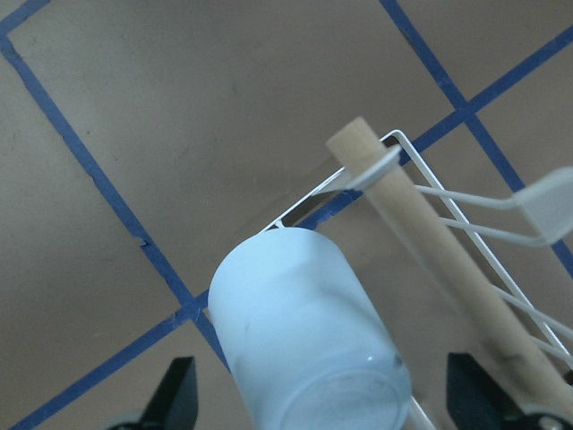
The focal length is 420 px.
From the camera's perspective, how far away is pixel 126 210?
0.293 m

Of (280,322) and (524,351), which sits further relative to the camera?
(280,322)

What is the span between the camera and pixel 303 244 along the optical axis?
189mm

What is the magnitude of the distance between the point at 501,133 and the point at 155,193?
25.0 cm

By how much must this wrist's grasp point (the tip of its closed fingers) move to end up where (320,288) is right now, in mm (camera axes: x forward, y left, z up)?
(0, -1, 29)

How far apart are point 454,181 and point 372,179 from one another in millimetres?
201

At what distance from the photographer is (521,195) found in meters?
0.142

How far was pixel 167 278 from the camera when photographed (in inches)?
11.59

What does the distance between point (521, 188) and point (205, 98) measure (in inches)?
9.19

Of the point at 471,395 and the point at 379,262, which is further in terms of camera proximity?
the point at 379,262

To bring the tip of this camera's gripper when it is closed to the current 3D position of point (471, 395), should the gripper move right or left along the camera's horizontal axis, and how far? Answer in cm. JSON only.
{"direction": "right", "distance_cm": 4.4}

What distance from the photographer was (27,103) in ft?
0.956

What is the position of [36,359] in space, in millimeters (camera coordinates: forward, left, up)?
(293, 178, -102)

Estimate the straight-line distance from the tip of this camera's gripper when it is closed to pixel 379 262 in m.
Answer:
0.147

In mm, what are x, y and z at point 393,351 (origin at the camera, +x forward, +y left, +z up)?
(143, -36, -47)

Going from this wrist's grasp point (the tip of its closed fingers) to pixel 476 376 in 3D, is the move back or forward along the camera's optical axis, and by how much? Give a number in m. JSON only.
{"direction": "back", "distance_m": 0.034}

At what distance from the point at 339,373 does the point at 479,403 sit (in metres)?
0.041

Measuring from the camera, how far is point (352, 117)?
29.5cm

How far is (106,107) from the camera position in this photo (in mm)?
292

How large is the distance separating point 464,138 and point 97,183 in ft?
0.858

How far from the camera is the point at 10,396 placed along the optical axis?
0.293 meters

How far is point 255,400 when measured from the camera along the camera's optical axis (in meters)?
0.141

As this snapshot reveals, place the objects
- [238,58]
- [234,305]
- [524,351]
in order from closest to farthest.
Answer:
[524,351] → [234,305] → [238,58]

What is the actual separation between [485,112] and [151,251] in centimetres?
25.7

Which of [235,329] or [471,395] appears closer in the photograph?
[471,395]

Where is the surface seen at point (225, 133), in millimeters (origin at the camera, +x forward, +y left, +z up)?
(294, 45, 58)

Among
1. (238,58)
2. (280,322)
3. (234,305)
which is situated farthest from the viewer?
(238,58)
